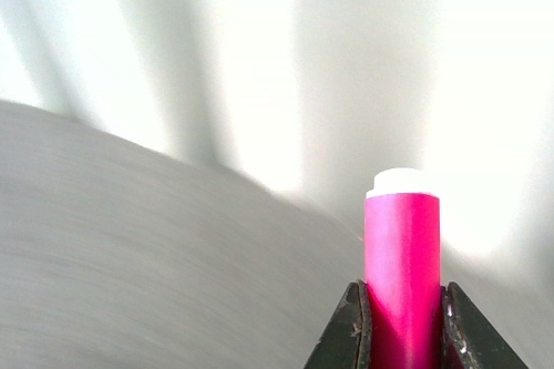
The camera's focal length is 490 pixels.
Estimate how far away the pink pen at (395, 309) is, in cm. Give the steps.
Real size ≈ 1.2 cm
Opposite edges: (371, 309), (439, 309)
Size in the image = 439 − 371 = 68 px
Distance = focal length × real size / size in the image = 490 × 1.2 / 68 = 8.6 cm
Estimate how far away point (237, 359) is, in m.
0.295
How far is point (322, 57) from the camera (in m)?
0.328
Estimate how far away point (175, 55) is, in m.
0.401
